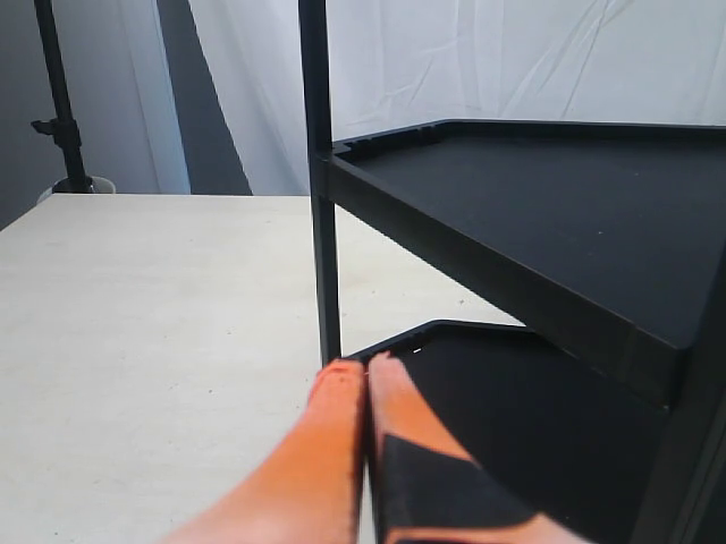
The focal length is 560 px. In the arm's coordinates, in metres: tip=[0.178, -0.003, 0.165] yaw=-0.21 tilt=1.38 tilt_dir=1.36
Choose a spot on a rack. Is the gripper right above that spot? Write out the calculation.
Rack: at (522, 203)
Spot straight below the gripper: below the image
Gap right in the image ≈ 0.079 m
Gap up in the image ≈ 0.159 m
Image right, in the arm's axes = (cos(yaw), sin(yaw)) = (cos(-0.21), sin(-0.21)) = (0.978, -0.208)
Image up, in the arm's axes = (-sin(yaw), cos(yaw)) = (0.208, 0.978)
Move = gap right × image right + gap up × image up = 0.079 × (0.978, -0.208) + 0.159 × (0.208, 0.978) = (0.110, 0.139) m
Goal = tip + move = (0.178, -0.003) + (0.110, 0.139) = (0.288, 0.136) m
Distance to move = √(0.110² + 0.139²) = 0.177 m
Lined up (within 0.02 m)? 0.177 ≥ 0.02, so no
